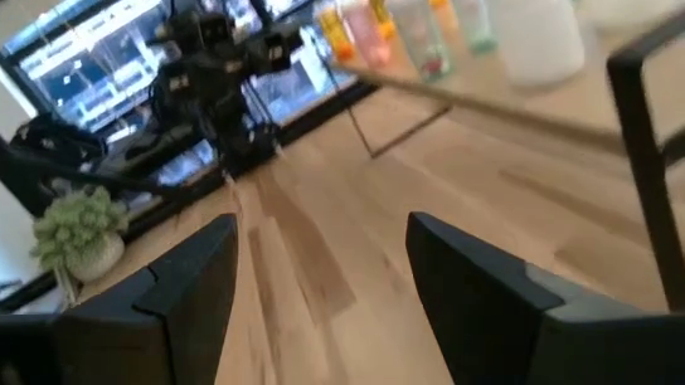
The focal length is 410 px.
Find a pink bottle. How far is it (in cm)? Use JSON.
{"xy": [373, 47], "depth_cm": 35.9}
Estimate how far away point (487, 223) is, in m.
0.35
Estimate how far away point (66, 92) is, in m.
3.53
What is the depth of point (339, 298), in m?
0.36
